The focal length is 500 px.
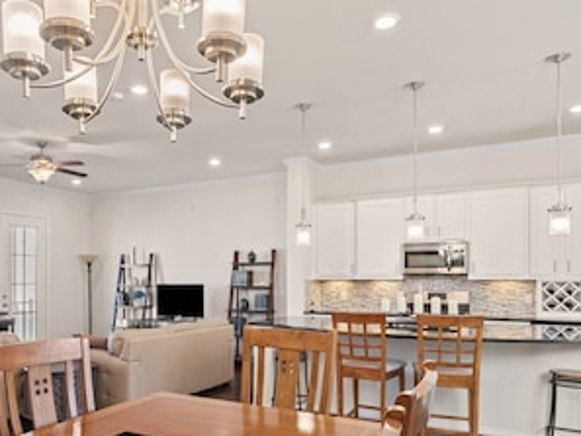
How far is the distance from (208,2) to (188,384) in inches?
167

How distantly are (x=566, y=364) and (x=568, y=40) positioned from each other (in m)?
2.31

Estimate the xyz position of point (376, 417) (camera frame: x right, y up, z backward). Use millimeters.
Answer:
(720, -1758, -4295)

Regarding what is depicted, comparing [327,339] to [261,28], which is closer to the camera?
[327,339]

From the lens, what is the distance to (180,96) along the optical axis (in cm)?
221

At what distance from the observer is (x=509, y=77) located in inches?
176

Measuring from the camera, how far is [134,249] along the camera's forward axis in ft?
28.0

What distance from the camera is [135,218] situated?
8.61 metres

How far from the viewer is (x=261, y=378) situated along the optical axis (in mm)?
2245

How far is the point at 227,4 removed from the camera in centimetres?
158

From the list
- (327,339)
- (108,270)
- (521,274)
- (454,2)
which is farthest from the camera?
(108,270)

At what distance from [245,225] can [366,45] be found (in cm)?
441

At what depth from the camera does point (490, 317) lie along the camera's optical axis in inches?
244

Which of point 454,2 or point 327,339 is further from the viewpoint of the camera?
point 454,2

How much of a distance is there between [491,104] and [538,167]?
5.55ft

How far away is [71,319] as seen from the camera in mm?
8233

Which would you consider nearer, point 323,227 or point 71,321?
point 323,227

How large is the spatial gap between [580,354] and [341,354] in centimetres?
173

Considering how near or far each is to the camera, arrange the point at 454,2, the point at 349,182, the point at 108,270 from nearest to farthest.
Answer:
the point at 454,2 → the point at 349,182 → the point at 108,270

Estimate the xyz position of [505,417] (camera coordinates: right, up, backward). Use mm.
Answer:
(1690, -1633, -4125)

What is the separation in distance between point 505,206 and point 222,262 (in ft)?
13.2

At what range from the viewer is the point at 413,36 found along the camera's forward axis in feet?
12.0

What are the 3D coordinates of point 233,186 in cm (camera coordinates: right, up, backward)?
(-96, 45, -793)
